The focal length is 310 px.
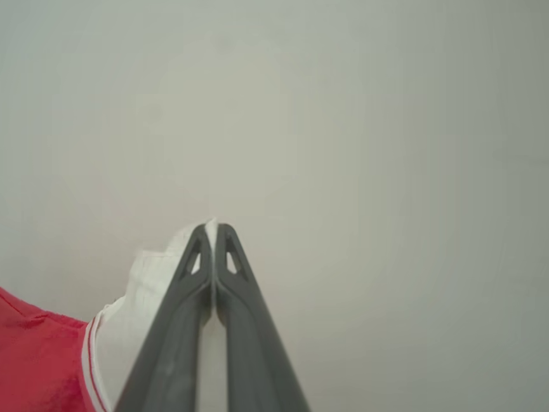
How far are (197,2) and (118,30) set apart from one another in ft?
0.337

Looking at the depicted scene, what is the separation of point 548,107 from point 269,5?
265mm

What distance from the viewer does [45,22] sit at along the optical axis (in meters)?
0.347

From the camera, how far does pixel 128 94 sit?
348 mm

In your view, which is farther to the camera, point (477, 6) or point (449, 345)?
point (449, 345)

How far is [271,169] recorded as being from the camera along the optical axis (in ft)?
1.102

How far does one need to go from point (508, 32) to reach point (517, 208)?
15.1cm

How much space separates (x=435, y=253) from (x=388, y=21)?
0.728 ft

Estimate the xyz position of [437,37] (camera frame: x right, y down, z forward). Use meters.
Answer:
(0.146, -0.152, 0.298)

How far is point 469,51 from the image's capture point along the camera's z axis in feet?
0.963

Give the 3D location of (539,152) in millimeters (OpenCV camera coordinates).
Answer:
(221, -45, 290)

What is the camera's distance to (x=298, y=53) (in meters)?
0.317

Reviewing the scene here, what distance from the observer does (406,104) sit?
1.007 feet

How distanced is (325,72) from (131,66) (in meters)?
0.223

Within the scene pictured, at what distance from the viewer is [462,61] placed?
295 millimetres

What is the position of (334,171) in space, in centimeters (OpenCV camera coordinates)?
(5.8, -3.5, 32.4)

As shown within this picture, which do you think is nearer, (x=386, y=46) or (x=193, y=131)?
(x=386, y=46)

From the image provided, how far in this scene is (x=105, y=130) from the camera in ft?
1.177

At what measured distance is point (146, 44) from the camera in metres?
0.337

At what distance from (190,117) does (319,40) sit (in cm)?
15.6
